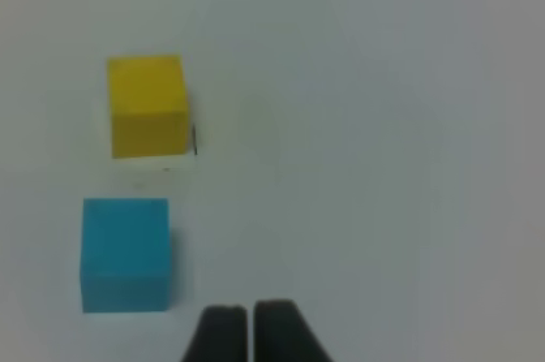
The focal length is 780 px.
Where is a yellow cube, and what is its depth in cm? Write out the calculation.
Location: (149, 94)
Edge pixels: (145, 56), (152, 154)
Size in pixels = sqrt((152 - 145)**2 + (154 - 56)**2) = 98 px
True size ~ 5.3 cm
Depth = focal length * true size / size in pixels = 780 * 5.3 / 98 = 42.2 cm
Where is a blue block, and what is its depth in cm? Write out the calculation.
Location: (125, 240)
Edge pixels: (125, 199), (125, 311)
Size in pixels = 311 - 199 = 112 px
True size ~ 5.2 cm
Depth = focal length * true size / size in pixels = 780 * 5.2 / 112 = 36.2 cm
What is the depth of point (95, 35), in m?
0.488
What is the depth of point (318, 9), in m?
0.517
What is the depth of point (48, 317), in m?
0.366
